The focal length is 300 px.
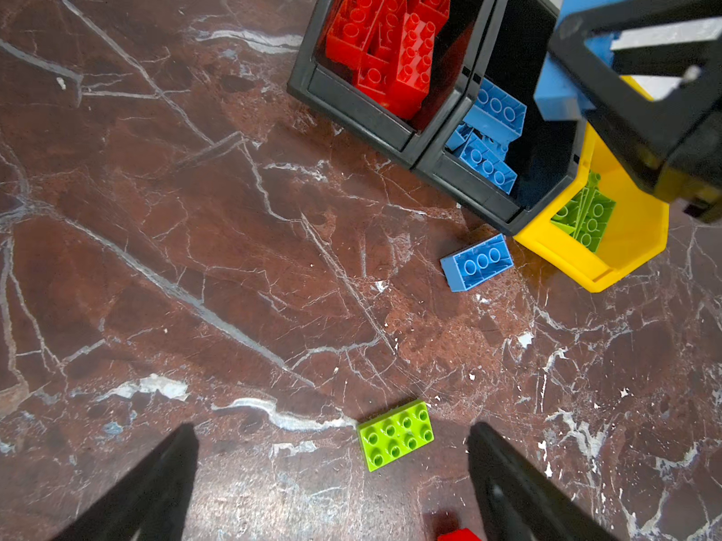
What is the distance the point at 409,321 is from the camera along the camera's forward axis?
0.284 metres

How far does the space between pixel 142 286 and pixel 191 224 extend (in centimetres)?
5.4

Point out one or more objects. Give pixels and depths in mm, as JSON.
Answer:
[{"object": "yellow bin", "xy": [632, 253], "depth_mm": 327}, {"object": "black bin", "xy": [464, 187], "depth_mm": 283}, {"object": "green lego", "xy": [395, 432], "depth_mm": 250}]

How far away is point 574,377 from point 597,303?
0.299 feet

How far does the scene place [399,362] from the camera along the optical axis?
0.275 metres

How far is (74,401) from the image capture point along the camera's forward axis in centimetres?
17.9

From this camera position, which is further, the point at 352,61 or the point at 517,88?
the point at 517,88

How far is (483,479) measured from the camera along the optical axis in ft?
0.296

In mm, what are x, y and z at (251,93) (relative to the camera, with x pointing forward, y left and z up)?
(250, 94, 142)

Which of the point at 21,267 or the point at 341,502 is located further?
the point at 341,502

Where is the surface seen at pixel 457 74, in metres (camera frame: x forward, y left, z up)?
(0.239, -0.072, 0.140)

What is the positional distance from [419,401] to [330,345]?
0.310ft

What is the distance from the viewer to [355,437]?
25.0 cm

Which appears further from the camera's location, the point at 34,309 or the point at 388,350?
the point at 388,350

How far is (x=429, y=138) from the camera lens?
0.835 feet

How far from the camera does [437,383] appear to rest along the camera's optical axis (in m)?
0.287

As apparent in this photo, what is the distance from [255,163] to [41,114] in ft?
0.477

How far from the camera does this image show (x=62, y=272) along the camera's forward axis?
184 millimetres
